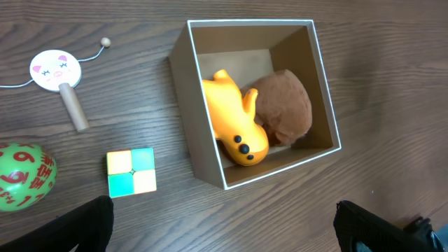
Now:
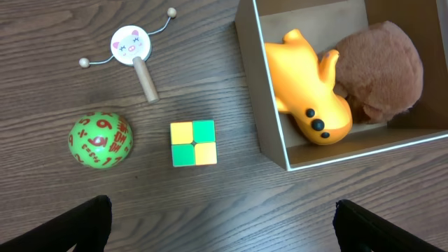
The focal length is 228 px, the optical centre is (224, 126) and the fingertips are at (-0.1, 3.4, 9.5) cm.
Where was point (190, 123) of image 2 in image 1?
[129, 151]
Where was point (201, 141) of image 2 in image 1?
[141, 169]
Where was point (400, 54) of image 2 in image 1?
[297, 95]
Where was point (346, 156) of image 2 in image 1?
[267, 173]
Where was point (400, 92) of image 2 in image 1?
[299, 122]
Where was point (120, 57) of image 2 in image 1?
[43, 82]
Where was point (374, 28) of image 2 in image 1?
[279, 74]
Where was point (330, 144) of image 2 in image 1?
[254, 164]
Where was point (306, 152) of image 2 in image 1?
[234, 172]
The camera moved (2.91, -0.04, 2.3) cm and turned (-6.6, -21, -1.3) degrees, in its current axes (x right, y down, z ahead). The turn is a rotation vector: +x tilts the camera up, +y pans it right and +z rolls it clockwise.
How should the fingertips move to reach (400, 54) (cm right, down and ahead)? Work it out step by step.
In image 1: (297, 95)
Lens distortion: small, but the parallax is too slight for a reliable depth
Estimated depth ≈ 22.3 cm
Right of the camera ≈ 17.5 cm
Down from the camera ≈ -7.1 cm
From the fingertips = (right, down, depth) − fingertips = (17.5, -7.1, 22.3) − (-0.1, 3.4, 9.5) = (17.6, -10.5, 12.8) cm
Between the fingers? no
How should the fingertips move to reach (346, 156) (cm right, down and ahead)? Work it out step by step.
In image 1: (267, 173)
Lens distortion: small
With the camera's turn undone = (267, 173) rotated by (6.6, 21, 1.3) degrees = (362, 153)
Shift in x = 362 − 346 = 16 px
Pixels from centre = 362 − 224 = 138 px
Depth = (focal length × move right − pixels from centre × move ahead) ÷ shift = (228 × 2.91 − 138 × 2.3) ÷ 16 = (663.48 − 317.4) ÷ 16 = 346.08 ÷ 16 = 21.6 cm
Right of the camera = (x − centre x) × depth ÷ focal length = (346 − 224) × 21.6 ÷ 228 = 11.6 cm
Down from the camera = (y − centre y) × depth ÷ focal length = (156 − 126) × 21.6 ÷ 228 = 2.8 cm
From the fingertips = (right, down, depth) − fingertips = (11.6, 2.8, 21.6) − (-0.1, 3.4, 9.5) = (11.7, -0.6, 12.1) cm
Between the fingers? no
